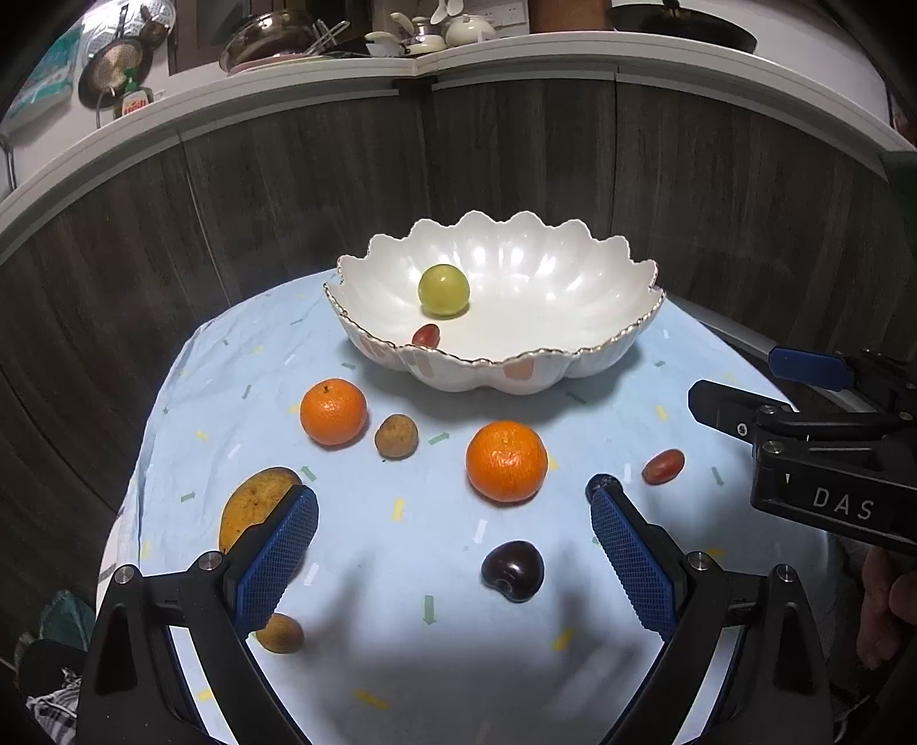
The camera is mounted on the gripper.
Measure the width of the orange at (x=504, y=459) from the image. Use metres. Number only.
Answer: 0.043
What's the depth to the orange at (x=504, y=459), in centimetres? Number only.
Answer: 17.4
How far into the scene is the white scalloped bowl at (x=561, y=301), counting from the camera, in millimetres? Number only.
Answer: 334
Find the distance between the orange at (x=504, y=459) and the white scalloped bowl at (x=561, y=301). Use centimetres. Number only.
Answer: 21.8
